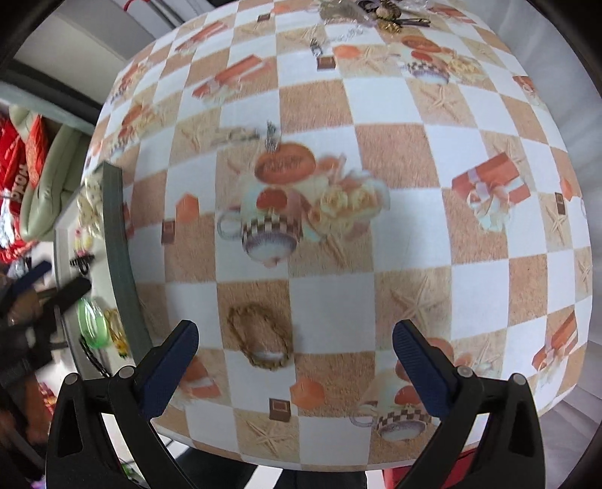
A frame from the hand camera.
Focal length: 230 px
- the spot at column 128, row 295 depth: 20.8 centimeters
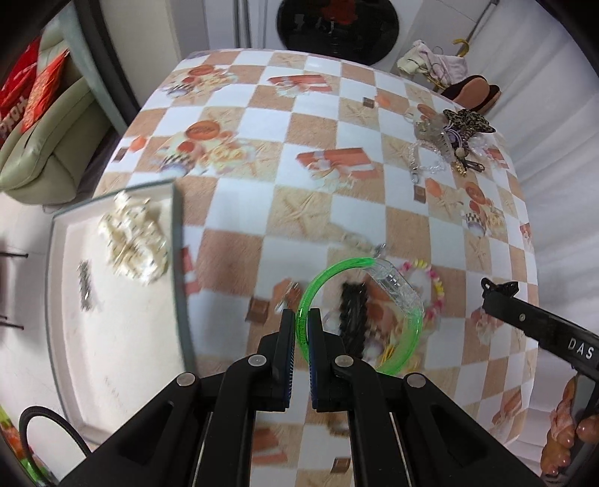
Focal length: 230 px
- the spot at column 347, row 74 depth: 32.2 centimeters
